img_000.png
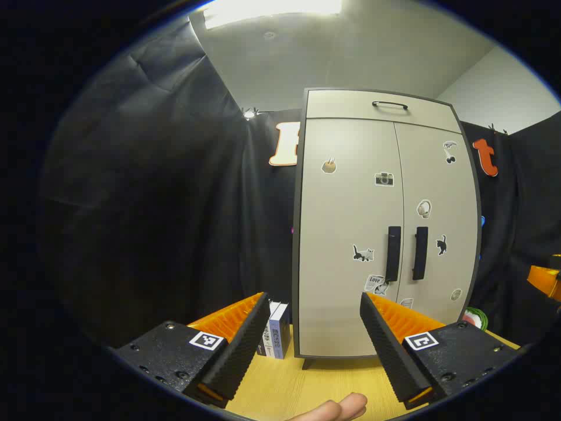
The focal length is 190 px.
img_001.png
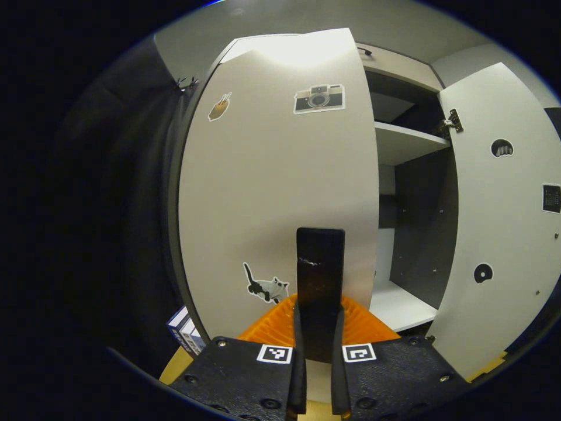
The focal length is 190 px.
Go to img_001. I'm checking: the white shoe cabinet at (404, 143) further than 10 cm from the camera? yes
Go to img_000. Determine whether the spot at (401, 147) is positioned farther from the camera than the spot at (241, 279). no
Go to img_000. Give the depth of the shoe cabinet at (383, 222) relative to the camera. The shoe cabinet at (383, 222) sits about 38.0 cm away.
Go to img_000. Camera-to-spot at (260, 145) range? Roughly 100.2 cm from the viewpoint.
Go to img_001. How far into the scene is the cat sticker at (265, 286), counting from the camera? The camera is 17.3 cm from the cat sticker at (265, 286).
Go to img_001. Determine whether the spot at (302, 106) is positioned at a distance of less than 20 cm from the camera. yes
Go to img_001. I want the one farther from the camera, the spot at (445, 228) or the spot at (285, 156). The spot at (445, 228), I'd say.
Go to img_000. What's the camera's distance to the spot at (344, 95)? That's 45.0 cm.
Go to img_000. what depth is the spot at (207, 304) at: Estimated at 66.6 cm.
